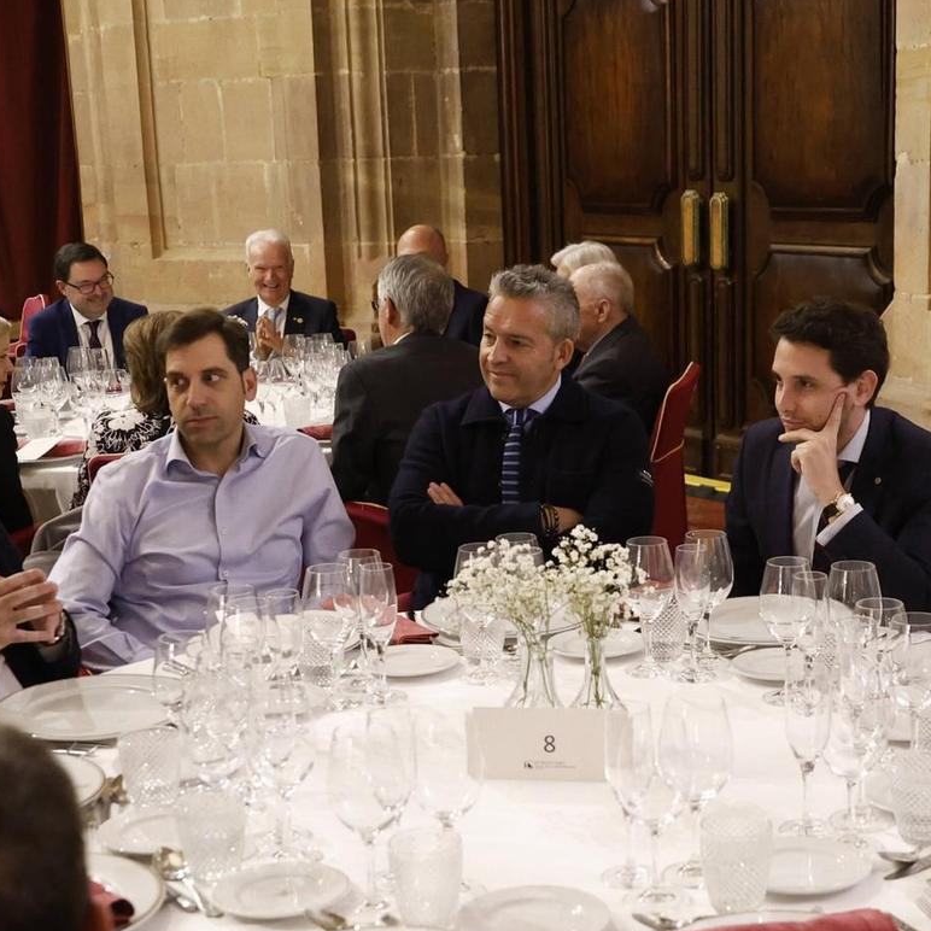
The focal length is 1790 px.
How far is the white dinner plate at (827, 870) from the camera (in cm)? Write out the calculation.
Opposite edges: (770, 862), (873, 870)
Physical size ≈ 13.4 cm
Size in the image = √((873 − 770)² + (870 − 862)²) = 103 px
Distance from the camera = focal length × physical size / size in the image = 1790 × 13.4 / 103 = 232.9 cm
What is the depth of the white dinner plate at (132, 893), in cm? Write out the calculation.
Opposite edges: (97, 850), (135, 925)
Physical size ≈ 11.0 cm
Size in the image = √((135 − 97)² + (925 − 850)²) = 84 px
Distance from the camera = focal length × physical size / size in the image = 1790 × 11.0 / 84 = 234.4 cm
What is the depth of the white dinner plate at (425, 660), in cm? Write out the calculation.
Opposite edges: (381, 663), (460, 658)
Physical size ≈ 14.4 cm
Size in the image = √((460 − 381)² + (663 − 658)²) = 79 px
Distance from the camera = focal length × physical size / size in the image = 1790 × 14.4 / 79 = 326.3 cm
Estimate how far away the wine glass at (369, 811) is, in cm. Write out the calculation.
Opposite edges: (371, 707), (371, 919)
Physical size ≈ 26.9 cm
Size in the image = 919 − 707 = 212 px
Distance from the camera = focal length × physical size / size in the image = 1790 × 26.9 / 212 = 227.1 cm
